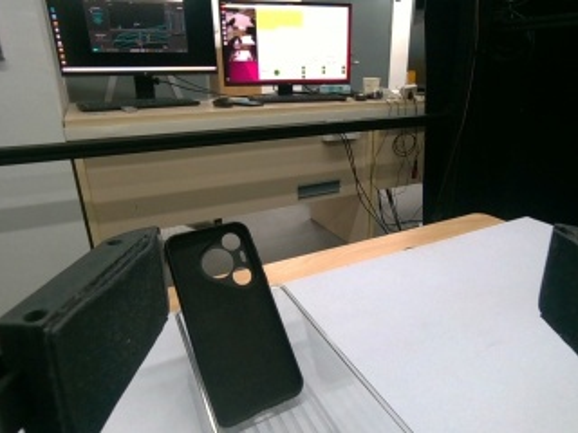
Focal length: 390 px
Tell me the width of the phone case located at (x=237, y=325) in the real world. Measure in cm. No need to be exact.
Something like 8 cm.
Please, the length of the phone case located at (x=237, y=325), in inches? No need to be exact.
About 7 in, I think.
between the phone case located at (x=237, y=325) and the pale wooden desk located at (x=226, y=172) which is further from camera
Probably the pale wooden desk.
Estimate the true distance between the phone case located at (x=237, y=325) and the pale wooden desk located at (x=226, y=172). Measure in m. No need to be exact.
Somewhere around 1.22 m.
